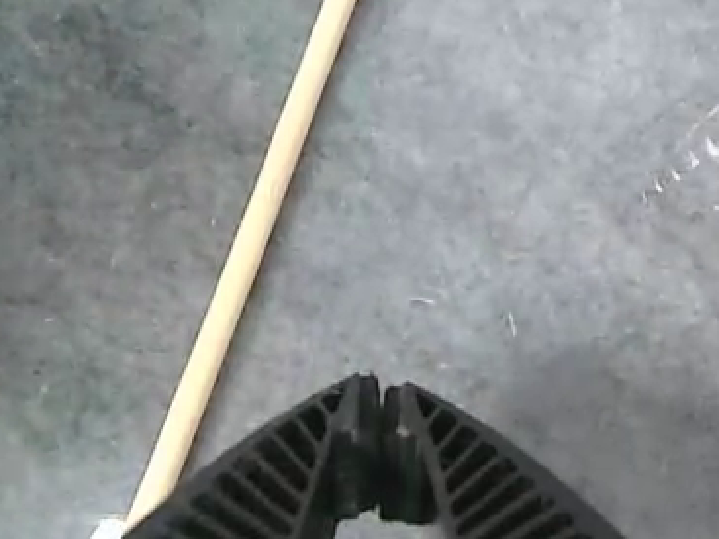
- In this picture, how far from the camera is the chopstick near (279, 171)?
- Its depth is about 17.2 cm.
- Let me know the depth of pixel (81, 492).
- The depth is 16.9 cm.
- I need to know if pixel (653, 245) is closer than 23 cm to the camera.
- Yes
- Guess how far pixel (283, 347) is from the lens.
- Depth: 16.9 cm.
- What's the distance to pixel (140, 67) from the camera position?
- It's roughly 18.2 cm from the lens.
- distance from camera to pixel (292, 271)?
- Its depth is about 17.1 cm.
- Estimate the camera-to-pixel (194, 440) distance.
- It's about 16.8 cm away.
